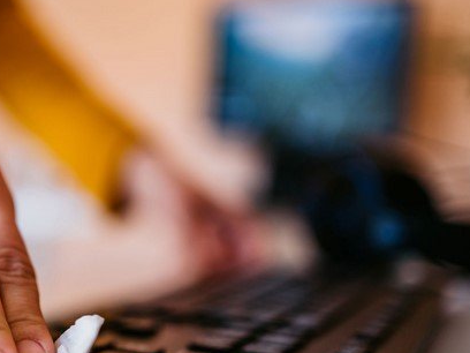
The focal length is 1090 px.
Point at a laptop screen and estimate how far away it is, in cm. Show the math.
Position in the image: (313, 67)
Endpoints: (217, 81), (408, 51)
Span in pixels = √((408 − 217)² + (81 − 51)²) = 193 px
Real span ≈ 29.4 cm
Depth = focal length × real span / span in pixels = 1090 × 29.4 / 193 = 166.0 cm
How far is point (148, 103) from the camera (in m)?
1.977
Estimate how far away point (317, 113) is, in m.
1.614
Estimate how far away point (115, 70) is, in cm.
203.9
